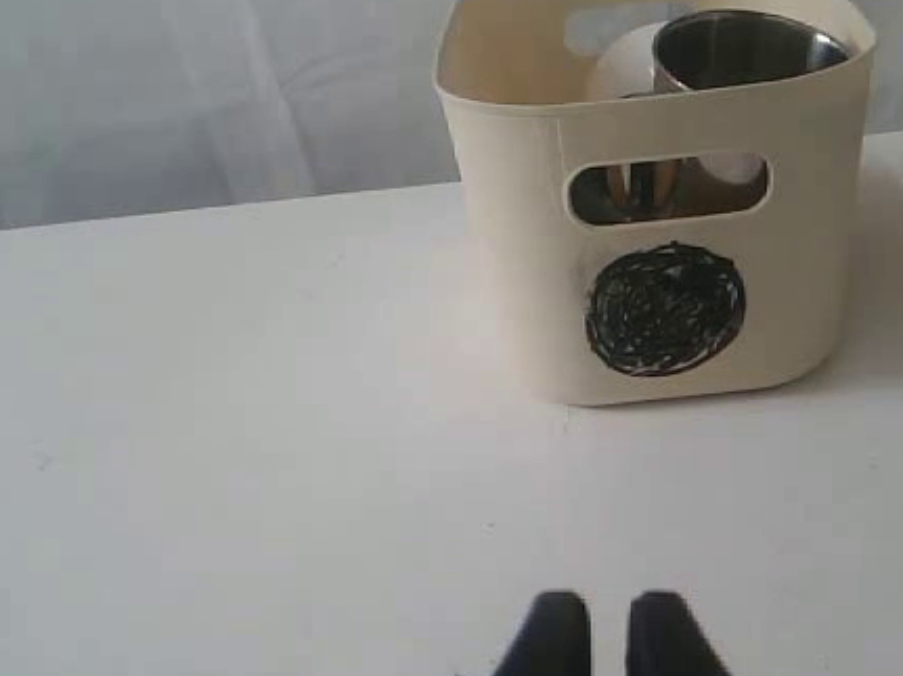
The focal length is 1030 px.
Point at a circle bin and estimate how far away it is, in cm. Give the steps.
Pixel: (535, 250)
Edges: (468, 198), (859, 152)
Size in pixels = √((859 - 468)² + (198 - 152)²) = 394 px
Physical size ≈ 15.2 cm
Depth = focal length · physical size / size in pixels = 1030 · 15.2 / 394 = 39.7 cm
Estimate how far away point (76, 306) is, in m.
0.62
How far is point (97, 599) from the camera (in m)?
0.41
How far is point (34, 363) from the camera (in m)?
0.56
